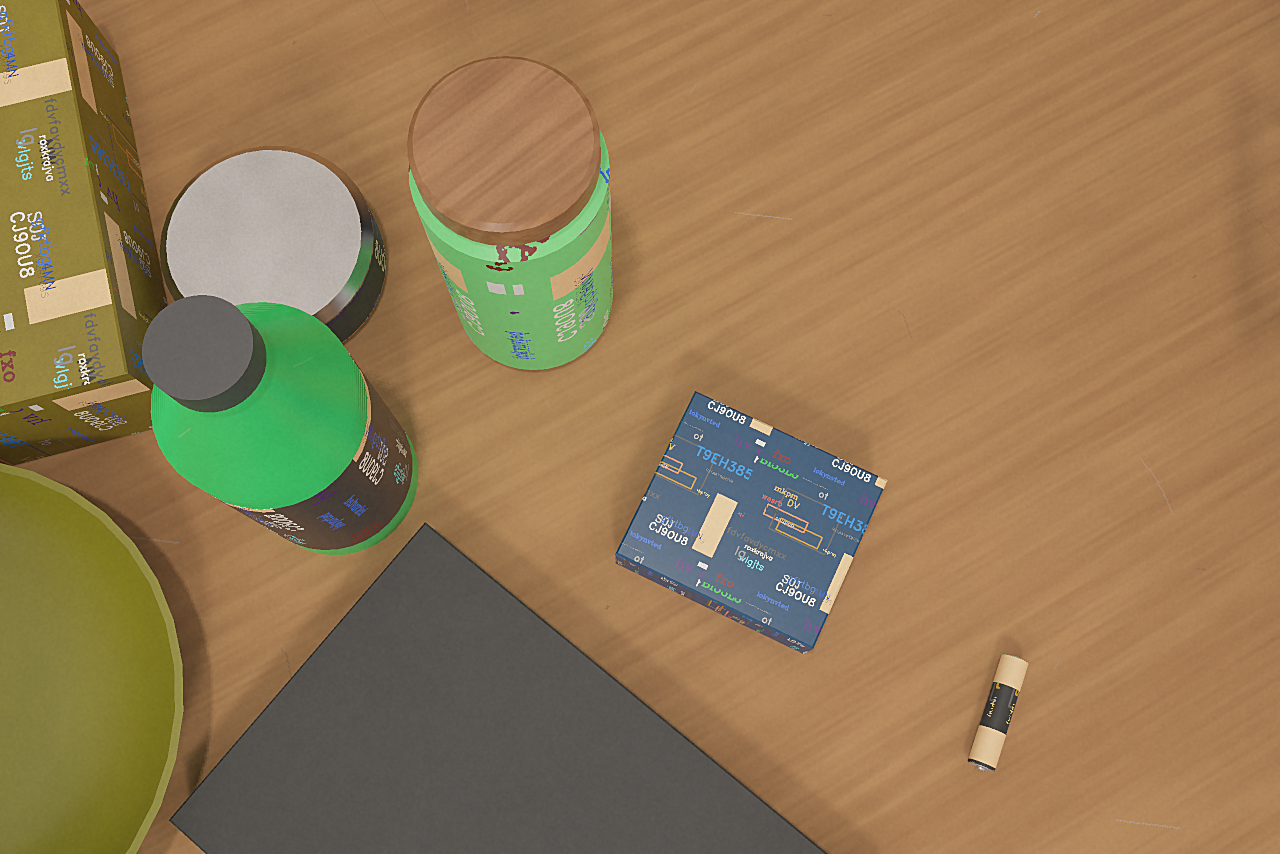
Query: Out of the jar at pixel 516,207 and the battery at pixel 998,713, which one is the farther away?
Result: the battery
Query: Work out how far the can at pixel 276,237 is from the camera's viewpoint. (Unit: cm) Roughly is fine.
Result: approx. 49 cm
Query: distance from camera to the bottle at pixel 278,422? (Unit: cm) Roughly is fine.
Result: approx. 36 cm
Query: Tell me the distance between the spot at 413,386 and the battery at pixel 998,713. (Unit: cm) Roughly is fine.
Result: approx. 27 cm
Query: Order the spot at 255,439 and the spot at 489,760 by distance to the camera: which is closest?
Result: the spot at 255,439
